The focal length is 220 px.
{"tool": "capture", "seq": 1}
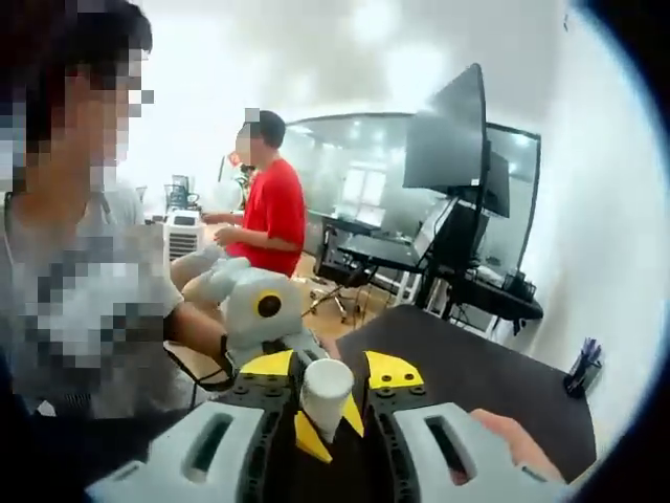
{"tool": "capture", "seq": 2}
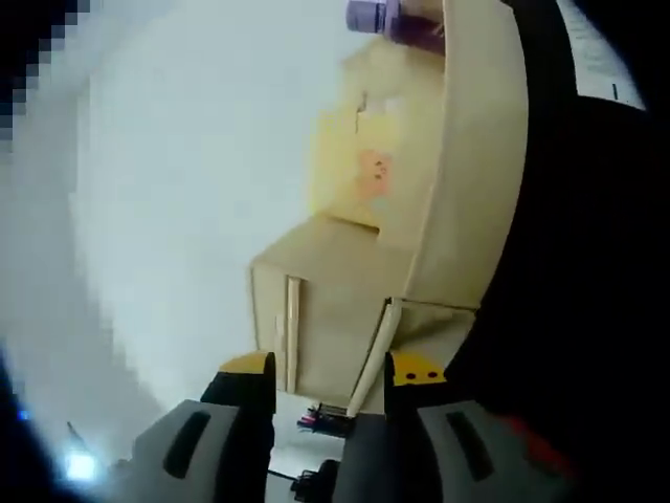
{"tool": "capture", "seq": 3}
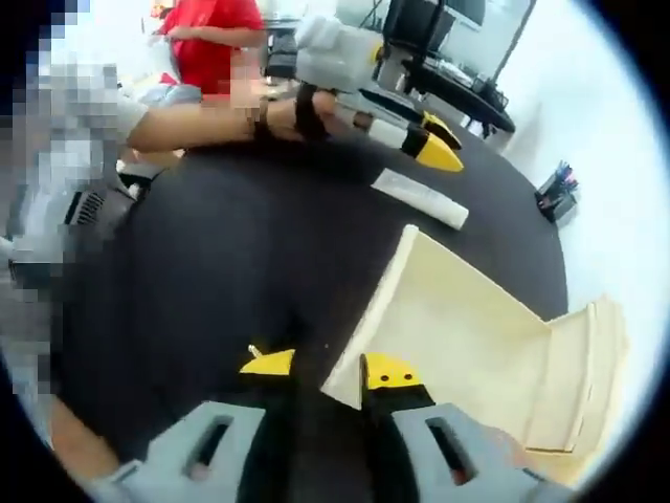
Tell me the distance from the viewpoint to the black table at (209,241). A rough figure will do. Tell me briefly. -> Close to 0.2 m.
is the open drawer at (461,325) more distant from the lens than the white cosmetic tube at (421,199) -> nope
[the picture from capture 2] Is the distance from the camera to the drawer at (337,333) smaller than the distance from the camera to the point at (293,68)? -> yep
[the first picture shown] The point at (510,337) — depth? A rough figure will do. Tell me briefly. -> About 1.1 m from the camera.
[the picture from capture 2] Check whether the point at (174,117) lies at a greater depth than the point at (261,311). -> yep
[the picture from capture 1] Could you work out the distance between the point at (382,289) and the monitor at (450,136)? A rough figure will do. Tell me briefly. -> roughly 2.3 m
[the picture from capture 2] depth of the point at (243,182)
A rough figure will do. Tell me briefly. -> It's about 0.3 m away.
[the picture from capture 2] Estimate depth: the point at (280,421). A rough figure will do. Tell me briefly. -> Maybe 0.6 m.
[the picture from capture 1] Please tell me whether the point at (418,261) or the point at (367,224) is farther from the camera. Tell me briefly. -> The point at (367,224) is the more distant one.
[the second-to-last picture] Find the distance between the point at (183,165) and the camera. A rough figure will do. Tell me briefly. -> 0.3 m or so.
